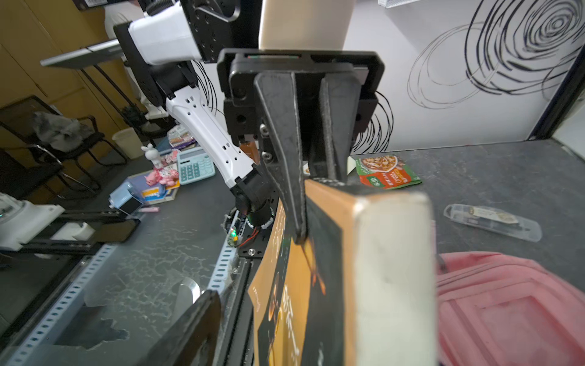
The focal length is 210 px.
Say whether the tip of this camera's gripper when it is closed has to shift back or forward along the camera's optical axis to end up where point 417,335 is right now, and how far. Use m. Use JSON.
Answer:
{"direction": "back", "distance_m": 0.052}

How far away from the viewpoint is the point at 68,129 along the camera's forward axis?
2.194 metres

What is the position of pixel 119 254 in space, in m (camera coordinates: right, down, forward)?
(-0.445, 0.183, 0.545)

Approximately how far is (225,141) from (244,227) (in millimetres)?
214

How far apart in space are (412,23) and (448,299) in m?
0.554

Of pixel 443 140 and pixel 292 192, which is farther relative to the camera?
pixel 443 140

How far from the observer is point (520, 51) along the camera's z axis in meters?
0.491

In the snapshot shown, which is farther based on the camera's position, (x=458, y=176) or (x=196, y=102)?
(x=458, y=176)

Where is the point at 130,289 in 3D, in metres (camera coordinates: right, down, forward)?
(-0.352, 0.230, 0.464)

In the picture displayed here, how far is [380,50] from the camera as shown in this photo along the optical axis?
53.1 cm

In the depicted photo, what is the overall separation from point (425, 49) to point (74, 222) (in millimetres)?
1136

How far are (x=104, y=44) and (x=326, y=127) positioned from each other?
2.939 ft

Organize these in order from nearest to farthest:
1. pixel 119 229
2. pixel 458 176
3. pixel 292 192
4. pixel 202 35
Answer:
pixel 292 192
pixel 202 35
pixel 458 176
pixel 119 229

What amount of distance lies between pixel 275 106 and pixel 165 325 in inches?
18.59

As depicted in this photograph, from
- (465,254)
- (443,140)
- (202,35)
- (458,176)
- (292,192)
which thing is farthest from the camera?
(443,140)

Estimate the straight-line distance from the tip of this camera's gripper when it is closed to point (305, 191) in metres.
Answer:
0.047

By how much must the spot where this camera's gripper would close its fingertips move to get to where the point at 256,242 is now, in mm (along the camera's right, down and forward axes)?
(-67, 84, 383)

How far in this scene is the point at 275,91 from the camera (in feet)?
0.337

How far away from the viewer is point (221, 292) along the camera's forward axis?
1.367 ft

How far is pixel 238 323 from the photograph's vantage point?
14.66 inches

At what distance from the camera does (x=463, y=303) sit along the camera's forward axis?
11.23 inches

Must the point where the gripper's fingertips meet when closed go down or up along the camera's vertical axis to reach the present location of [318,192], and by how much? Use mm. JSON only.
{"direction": "up", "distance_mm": 47}

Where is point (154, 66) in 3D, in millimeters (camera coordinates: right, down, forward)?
(-229, -189, 356)

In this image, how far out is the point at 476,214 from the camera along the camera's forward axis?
41.4 cm

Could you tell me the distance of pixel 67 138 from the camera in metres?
2.196

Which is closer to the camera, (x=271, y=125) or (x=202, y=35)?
(x=271, y=125)

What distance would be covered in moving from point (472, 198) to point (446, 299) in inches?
11.26
